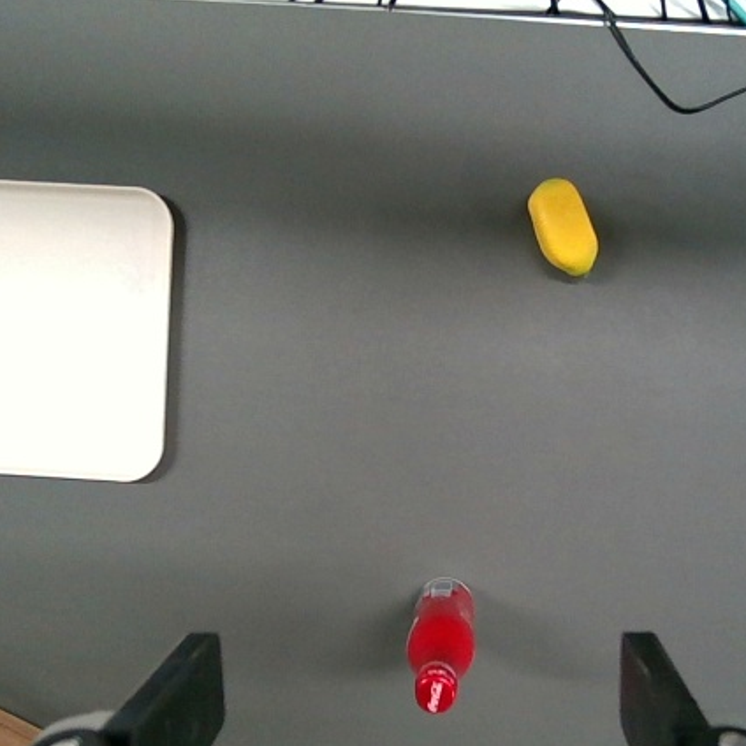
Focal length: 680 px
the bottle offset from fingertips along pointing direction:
0.33 m
